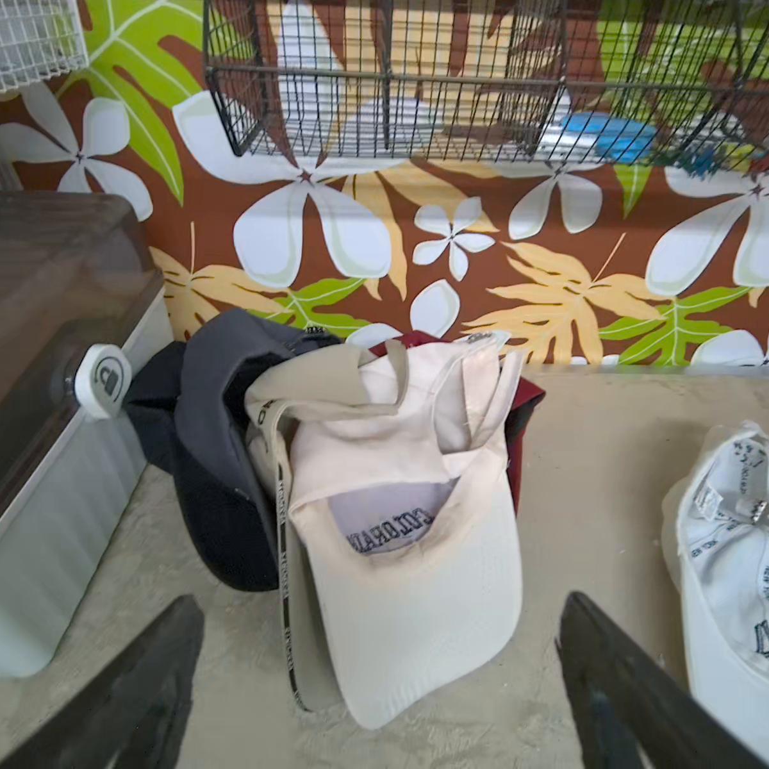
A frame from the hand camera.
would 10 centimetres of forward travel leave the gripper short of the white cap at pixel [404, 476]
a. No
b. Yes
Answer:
b.
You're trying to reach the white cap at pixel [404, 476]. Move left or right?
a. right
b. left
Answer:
a.
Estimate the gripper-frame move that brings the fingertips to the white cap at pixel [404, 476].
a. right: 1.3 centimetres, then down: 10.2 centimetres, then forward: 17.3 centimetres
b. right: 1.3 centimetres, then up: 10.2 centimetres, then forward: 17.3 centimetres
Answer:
a.
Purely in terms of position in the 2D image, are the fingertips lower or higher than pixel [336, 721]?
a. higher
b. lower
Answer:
a.
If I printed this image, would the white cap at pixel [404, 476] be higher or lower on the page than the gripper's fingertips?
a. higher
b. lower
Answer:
a.
